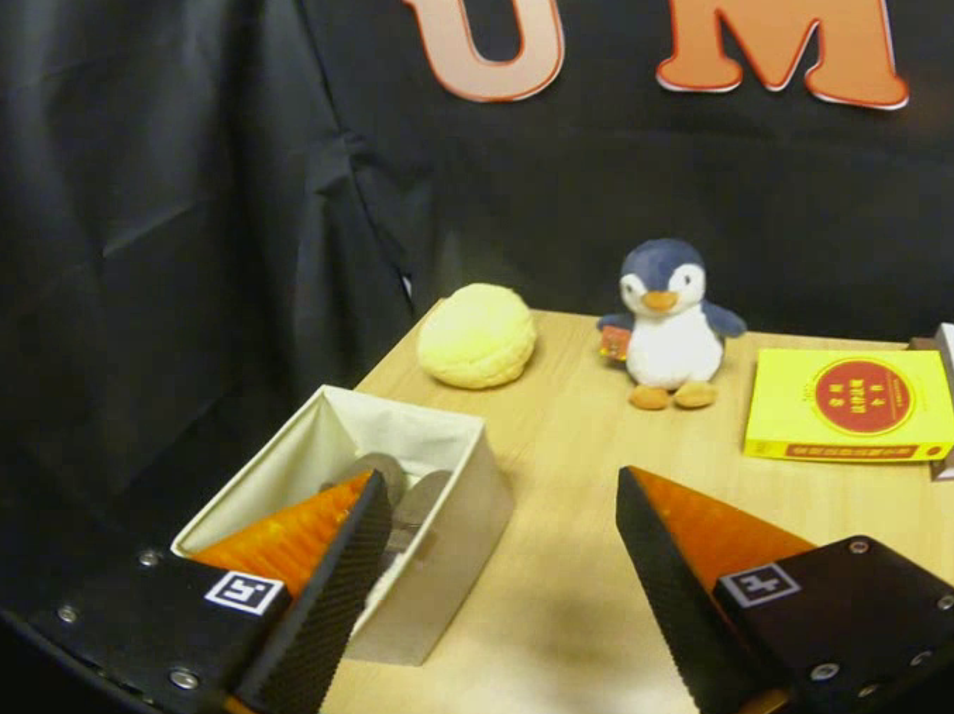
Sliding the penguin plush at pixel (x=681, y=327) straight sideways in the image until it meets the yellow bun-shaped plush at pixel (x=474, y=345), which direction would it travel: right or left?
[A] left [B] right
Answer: A
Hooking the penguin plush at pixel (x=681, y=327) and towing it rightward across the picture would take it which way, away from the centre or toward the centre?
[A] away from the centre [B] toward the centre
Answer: A
